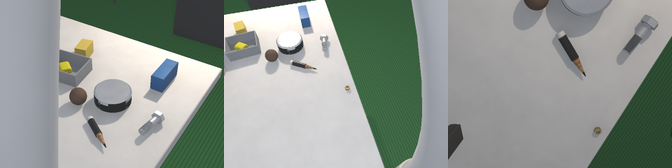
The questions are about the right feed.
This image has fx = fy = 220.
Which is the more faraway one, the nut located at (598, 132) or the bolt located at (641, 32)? the nut
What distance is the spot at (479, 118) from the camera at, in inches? about 16.3 in
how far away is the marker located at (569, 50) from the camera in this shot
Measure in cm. about 35.7 cm
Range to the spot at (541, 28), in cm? about 36.2 cm
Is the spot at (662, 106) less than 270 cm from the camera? yes
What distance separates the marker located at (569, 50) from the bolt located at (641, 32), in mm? about 116 mm
